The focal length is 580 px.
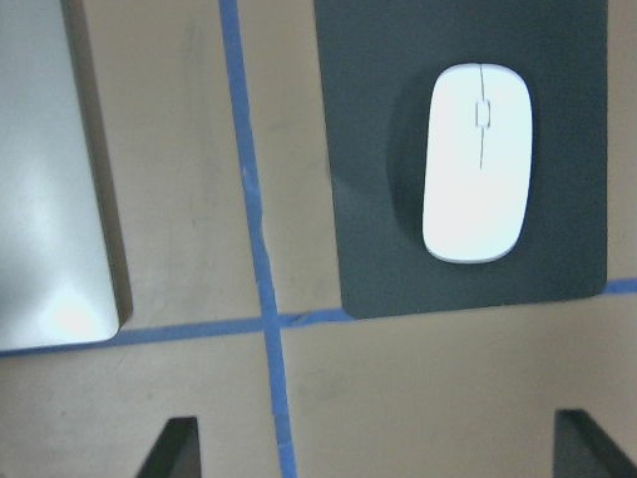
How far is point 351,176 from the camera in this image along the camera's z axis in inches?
13.40

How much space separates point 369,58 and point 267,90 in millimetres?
61

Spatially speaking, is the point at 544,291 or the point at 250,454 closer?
the point at 544,291

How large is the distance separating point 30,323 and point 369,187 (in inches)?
8.52

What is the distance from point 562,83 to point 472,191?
8.4 cm

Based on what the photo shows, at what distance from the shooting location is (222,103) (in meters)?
0.33

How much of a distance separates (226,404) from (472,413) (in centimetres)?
15.8

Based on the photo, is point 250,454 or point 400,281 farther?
point 250,454

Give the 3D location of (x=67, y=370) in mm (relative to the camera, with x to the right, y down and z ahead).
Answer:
(-156, 82, 368)

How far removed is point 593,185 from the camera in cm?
34.1

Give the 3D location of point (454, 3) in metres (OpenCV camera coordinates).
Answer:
(0.076, -0.132, 0.317)

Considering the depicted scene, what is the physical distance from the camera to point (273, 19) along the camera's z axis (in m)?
0.32

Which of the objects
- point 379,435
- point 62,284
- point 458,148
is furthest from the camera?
point 379,435

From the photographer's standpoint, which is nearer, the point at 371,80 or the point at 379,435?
the point at 371,80

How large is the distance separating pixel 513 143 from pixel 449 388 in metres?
0.16

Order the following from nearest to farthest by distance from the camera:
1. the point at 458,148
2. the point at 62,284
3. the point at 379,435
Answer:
the point at 458,148 < the point at 62,284 < the point at 379,435

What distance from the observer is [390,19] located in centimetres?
31.9

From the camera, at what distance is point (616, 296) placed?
359mm

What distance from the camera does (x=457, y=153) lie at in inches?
12.47

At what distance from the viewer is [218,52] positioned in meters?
0.32

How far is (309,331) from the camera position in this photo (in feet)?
1.19

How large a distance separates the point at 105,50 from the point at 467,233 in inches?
9.01

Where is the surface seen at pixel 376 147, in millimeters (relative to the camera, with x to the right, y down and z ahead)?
(34, -54, 336)
